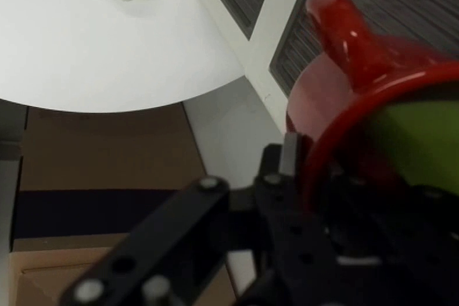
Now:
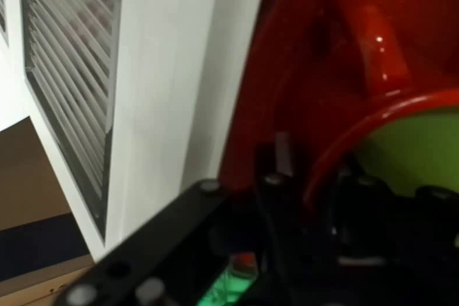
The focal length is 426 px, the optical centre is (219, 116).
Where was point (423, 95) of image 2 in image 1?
moved
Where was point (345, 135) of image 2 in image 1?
moved
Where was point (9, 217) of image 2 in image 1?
[134, 180]
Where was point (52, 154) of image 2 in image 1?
hidden
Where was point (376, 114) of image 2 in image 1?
moved
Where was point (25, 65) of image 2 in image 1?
[278, 58]
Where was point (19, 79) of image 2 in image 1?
[258, 68]
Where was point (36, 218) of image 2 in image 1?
[155, 187]
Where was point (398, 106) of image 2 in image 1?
moved
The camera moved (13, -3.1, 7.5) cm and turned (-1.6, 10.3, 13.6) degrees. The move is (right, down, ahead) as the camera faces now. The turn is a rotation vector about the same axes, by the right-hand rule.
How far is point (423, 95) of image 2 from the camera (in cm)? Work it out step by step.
Match in image 1: it moved, so can't triangulate
Estimated depth ≈ 13.7 cm
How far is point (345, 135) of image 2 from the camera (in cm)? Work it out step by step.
Match in image 1: it moved, so can't triangulate
Estimated depth ≈ 14.4 cm
